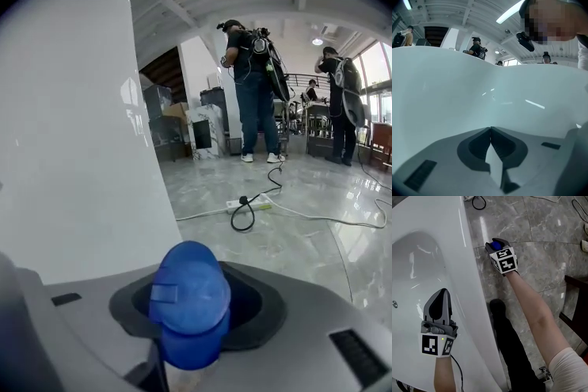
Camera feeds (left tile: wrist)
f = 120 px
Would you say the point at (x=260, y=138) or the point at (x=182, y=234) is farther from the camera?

The point at (x=260, y=138)

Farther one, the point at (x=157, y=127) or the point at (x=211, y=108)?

The point at (x=157, y=127)

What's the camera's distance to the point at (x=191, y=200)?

645 mm

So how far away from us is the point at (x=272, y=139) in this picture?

1113 mm

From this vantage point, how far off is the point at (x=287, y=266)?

224 mm

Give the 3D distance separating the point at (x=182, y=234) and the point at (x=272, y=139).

1354 mm

